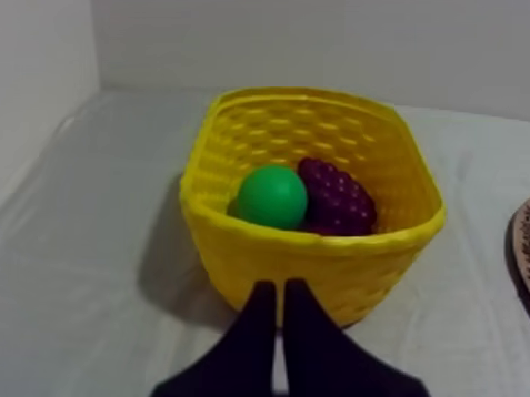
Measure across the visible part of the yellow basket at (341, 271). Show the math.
True size: about 18.0 cm
Edge pixels: (180, 184), (443, 224)
Apparent size = sqrt((443 - 180)^2 + (224 - 184)^2) = 266 px
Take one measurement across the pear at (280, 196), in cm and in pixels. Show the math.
True size: about 5.9 cm
Edge pixels: (239, 188), (307, 202)
Apparent size = sqrt((307 - 239)^2 + (202 - 188)^2) = 69 px
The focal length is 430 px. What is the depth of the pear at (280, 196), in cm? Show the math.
Distance = focal length * true size / apparent size = 430 * 5.9 / 69 = 36.8 cm
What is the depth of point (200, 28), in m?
0.618
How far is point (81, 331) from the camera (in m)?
0.308
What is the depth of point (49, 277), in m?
0.352
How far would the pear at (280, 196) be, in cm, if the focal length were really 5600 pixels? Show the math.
Distance = focal length * true size / apparent size = 5600 * 5.9 / 69 = 478.8 cm
